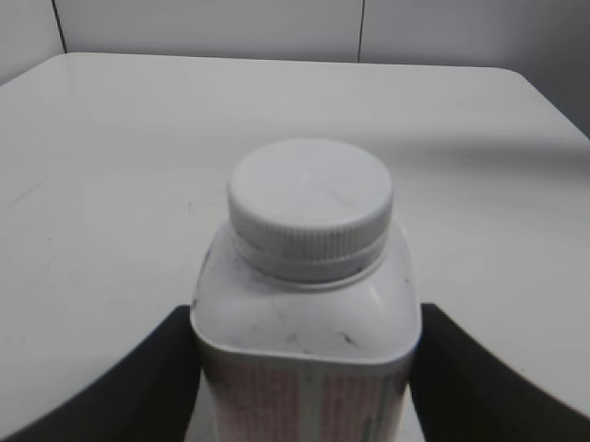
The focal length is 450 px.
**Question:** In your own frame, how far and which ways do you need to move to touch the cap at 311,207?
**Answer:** Roughly 0.001 meters right, 0.039 meters up and 0.015 meters back.

